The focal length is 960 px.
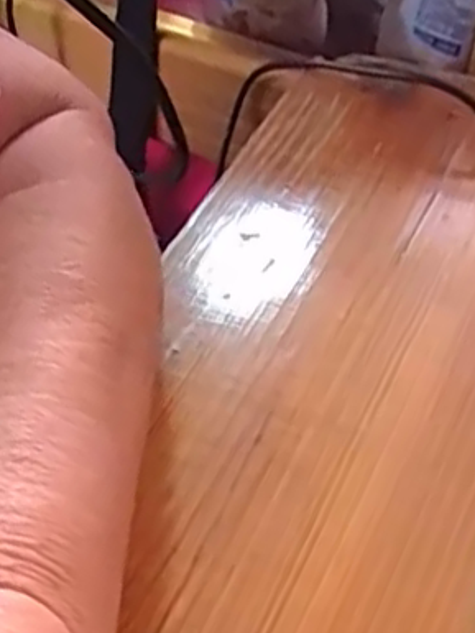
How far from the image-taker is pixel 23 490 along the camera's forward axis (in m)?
0.18

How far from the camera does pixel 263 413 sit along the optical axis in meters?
0.29

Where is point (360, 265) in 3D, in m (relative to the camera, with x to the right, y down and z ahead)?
(0.044, -0.018, 0.352)

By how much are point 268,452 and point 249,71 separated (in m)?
0.26

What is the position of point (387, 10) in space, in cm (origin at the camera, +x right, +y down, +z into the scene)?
(7.6, -15.4, 50.6)

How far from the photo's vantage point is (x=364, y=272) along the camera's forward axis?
349mm

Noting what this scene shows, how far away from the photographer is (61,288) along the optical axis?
0.781 feet

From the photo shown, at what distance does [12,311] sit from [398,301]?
151 millimetres

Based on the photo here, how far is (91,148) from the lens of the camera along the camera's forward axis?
0.926 ft

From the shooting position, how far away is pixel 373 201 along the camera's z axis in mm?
376

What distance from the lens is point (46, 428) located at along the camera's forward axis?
7.78 inches

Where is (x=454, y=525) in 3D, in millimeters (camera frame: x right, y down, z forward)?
(61, 59, 269)

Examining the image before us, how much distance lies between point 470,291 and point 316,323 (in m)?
0.06

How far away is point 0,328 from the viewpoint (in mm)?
225

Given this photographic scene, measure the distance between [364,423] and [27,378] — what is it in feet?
0.39

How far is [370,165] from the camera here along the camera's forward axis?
386 mm

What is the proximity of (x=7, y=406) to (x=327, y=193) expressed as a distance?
0.20m
